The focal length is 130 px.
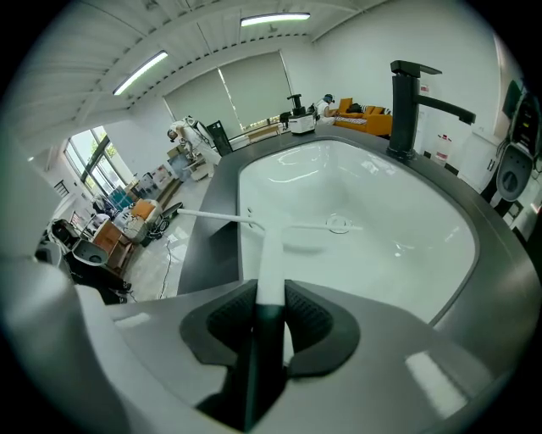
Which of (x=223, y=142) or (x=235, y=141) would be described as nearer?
(x=223, y=142)

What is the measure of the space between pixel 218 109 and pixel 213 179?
4.204 m

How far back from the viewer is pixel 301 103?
10.117ft

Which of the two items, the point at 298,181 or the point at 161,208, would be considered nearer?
the point at 298,181

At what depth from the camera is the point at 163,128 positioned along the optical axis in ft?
8.885

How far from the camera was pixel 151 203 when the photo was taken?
2.043 m

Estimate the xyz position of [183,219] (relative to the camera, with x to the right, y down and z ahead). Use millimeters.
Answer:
(-1387, 49, 1832)

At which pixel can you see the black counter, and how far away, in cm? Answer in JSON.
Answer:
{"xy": [199, 253], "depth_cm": 15.1}

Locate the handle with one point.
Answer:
[269,253]

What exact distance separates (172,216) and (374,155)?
255.9 cm

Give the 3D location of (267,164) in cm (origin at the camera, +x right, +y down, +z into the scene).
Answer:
(-0.7, -15.6, 35.9)

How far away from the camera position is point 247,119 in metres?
3.325

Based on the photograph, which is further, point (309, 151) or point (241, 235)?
point (309, 151)

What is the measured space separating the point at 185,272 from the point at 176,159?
410.5cm

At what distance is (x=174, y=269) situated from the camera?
46.16 inches

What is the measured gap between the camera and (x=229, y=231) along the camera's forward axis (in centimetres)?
16.6

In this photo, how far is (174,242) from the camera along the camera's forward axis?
1.503 metres

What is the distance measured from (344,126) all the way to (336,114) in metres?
0.515

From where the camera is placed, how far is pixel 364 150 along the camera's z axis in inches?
9.45
